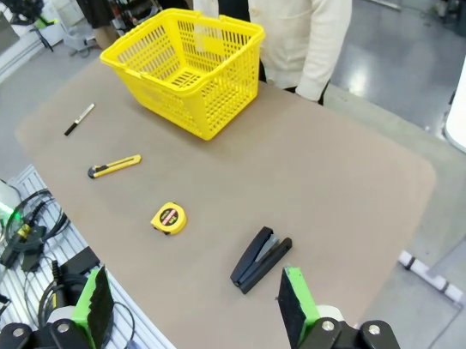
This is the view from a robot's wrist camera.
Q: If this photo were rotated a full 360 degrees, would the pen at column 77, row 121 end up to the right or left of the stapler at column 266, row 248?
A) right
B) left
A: B
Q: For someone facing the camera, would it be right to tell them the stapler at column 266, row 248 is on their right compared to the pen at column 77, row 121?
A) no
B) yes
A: A
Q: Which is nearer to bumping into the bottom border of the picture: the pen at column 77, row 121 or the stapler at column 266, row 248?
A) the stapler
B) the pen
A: A
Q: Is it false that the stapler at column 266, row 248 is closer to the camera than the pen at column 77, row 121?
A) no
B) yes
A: A
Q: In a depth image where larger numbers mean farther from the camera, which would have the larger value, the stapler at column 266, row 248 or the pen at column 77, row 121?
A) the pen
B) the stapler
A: A
